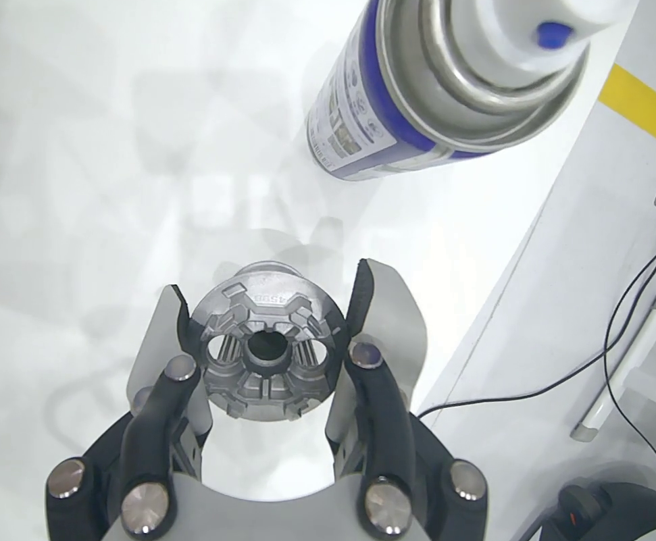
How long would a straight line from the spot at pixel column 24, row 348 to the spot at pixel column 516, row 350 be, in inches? 37.7 inches.
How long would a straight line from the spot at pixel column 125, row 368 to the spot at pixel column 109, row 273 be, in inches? 2.2 inches.
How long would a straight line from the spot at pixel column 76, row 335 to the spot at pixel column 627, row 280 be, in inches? 45.7 inches.
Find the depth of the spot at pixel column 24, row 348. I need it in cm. 15.8 centimeters.
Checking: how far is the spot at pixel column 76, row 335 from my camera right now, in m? 0.161 meters.
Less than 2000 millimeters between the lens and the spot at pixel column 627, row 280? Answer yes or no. Yes.
